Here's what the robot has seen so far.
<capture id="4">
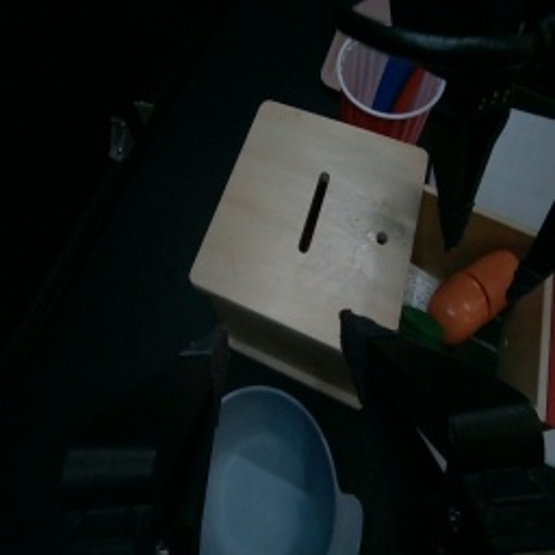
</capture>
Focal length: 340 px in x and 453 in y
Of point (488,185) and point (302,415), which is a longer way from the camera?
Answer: That's point (488,185).
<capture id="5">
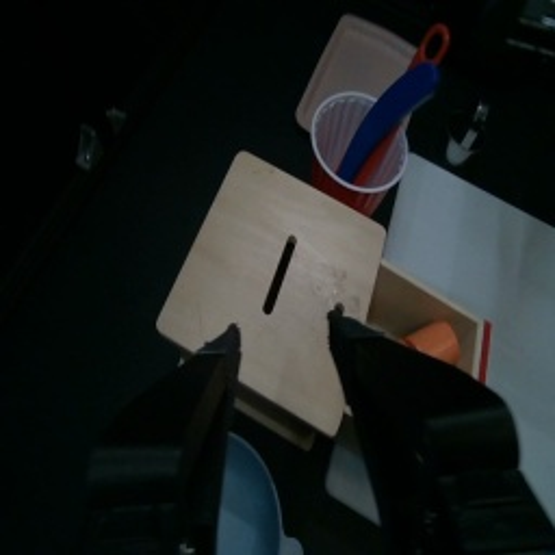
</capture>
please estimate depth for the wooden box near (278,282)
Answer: Around 11.0 inches.
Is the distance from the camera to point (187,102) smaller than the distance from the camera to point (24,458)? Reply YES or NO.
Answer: NO
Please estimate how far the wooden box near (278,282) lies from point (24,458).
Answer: Around 10.7 inches.
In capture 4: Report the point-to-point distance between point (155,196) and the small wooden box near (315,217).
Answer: Estimated: 9.1 inches.
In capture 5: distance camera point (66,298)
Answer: The depth is 14.5 inches.
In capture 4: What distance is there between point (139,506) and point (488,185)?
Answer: ~17.1 inches
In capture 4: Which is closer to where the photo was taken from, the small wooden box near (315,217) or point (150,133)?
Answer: The small wooden box near (315,217) is nearer the lens.
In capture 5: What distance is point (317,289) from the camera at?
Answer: I'd say 10.9 inches.
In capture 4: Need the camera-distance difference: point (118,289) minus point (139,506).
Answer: by 12.0 inches
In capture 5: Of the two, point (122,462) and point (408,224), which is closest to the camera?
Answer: That's point (122,462).
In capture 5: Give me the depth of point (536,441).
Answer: About 14.4 inches from the camera.
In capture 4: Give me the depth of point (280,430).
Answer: 11.8 inches from the camera.
